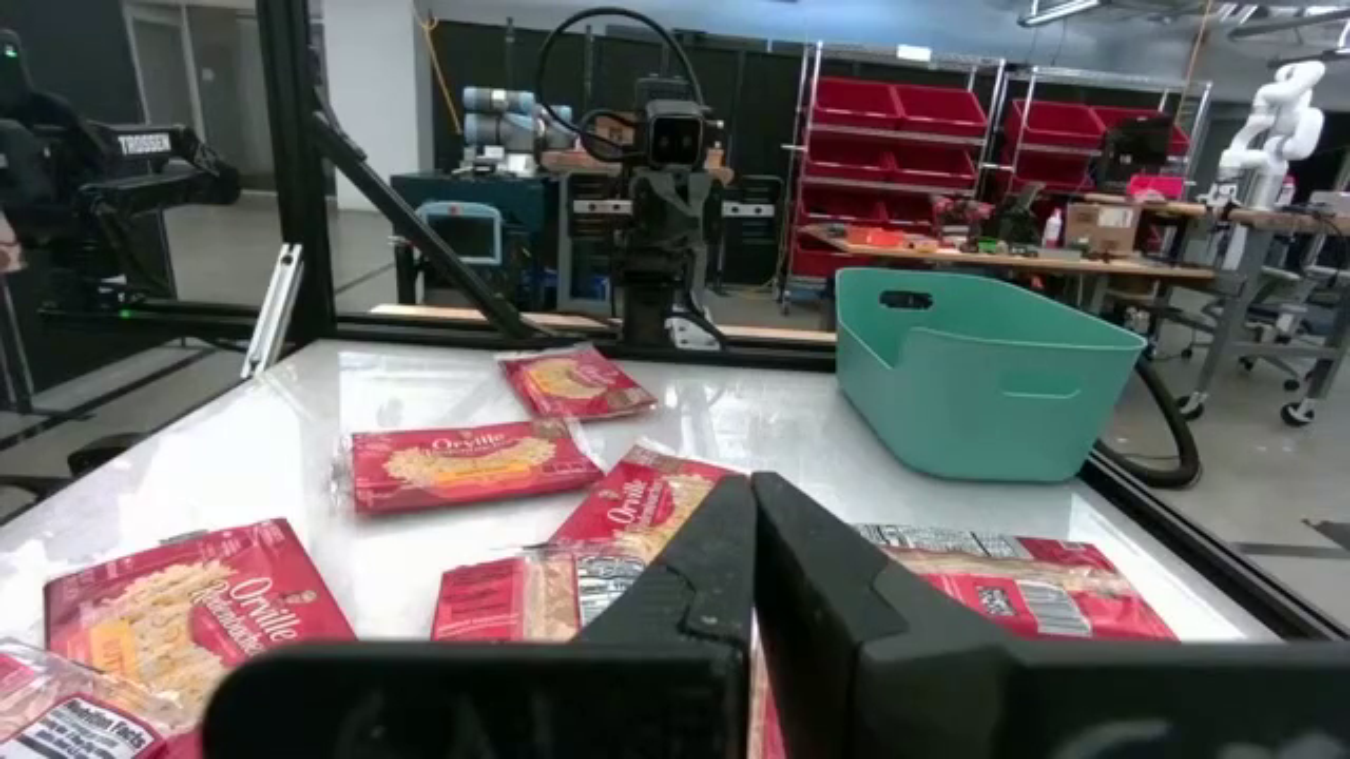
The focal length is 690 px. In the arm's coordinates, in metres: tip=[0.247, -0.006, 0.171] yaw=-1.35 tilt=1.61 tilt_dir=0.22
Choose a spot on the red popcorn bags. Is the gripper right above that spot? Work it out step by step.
Red popcorn bags: at (460, 462)
Going straight down, the gripper lands: below the picture
Error right in the picture ≈ -0.148 m
Error up in the picture ≈ 0.327 m
Picture right, in the arm's axes = (cos(yaw), sin(yaw)) = (cos(-1.35), sin(-1.35)) = (0.219, -0.976)
Picture up, in the arm's axes = (-sin(yaw), cos(yaw)) = (0.976, 0.219)
Move = error right * picture right + error up * picture up = -0.148 * (0.219, -0.976) + 0.327 * (0.976, 0.219) = (0.287, 0.216) m
Target = tip + move = (0.247, -0.006) + (0.287, 0.216) = (0.534, 0.210) m
Length of the move = sqrt(0.287^2 + 0.216^2) = 0.359 m
Lined up (within 0.02 m)? 0.359 >= 0.02, so no
